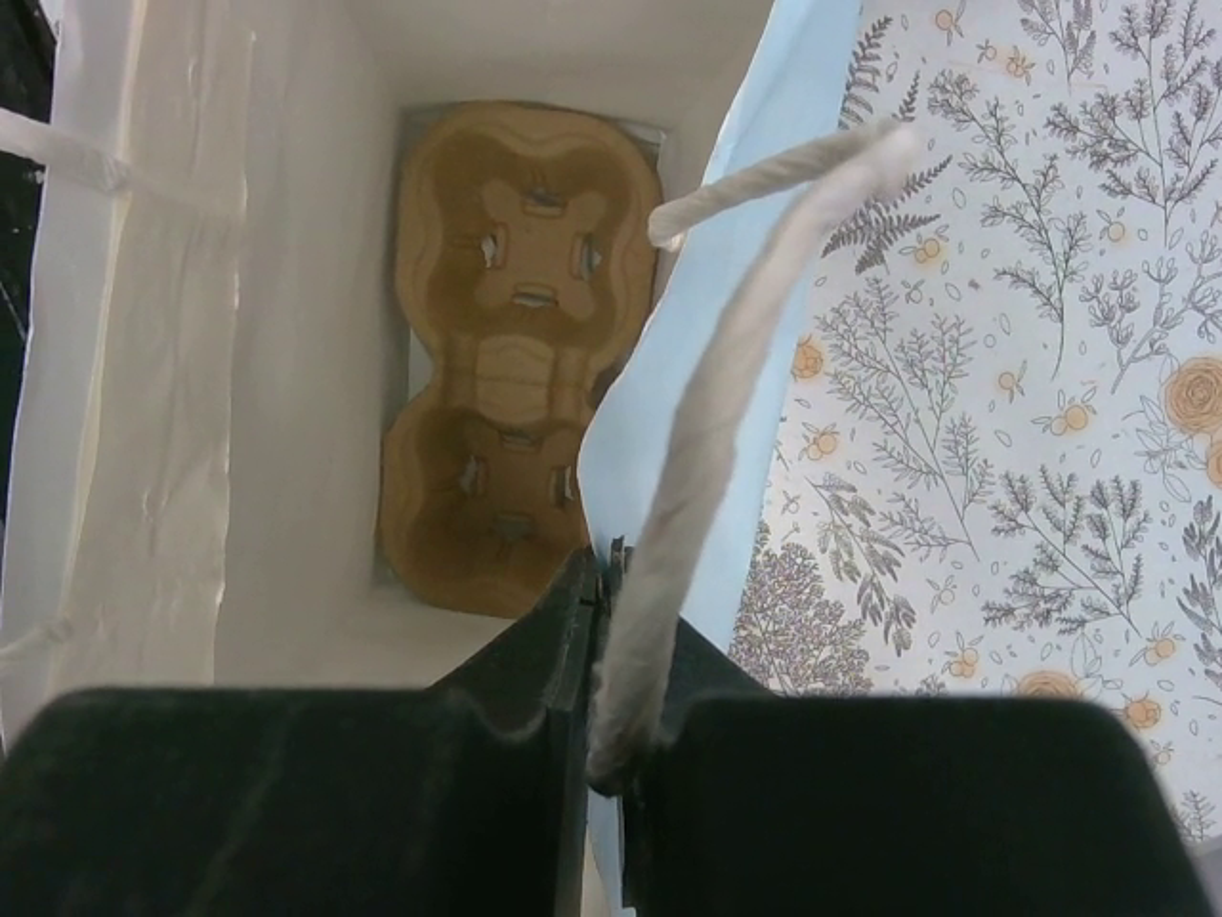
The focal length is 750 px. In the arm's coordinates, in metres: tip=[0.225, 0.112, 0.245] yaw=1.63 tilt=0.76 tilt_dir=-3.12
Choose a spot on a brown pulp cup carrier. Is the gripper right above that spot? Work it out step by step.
Brown pulp cup carrier: pixel (524, 285)
Where the gripper would land: (598, 452)
Offset right in the picture ≈ -0.033 m
Offset up in the picture ≈ 0.079 m
Picture right, in the arm's axes = (cos(yaw), sin(yaw)) = (cos(1.63), sin(1.63)) = (-0.059, 0.998)
Picture up, in the arm's axes = (-sin(yaw), cos(yaw)) = (-0.998, -0.059)
Move = offset right × picture right + offset up × picture up = -0.033 × (-0.059, 0.998) + 0.079 × (-0.998, -0.059) = (-0.077, -0.038) m
Target = tip + move = (0.225, 0.112) + (-0.077, -0.038) = (0.148, 0.074) m
Distance to move = √((-0.077)² + (-0.038)²) = 0.086 m
Lined up (within 0.02 m)? 0.086 ≥ 0.02, so no
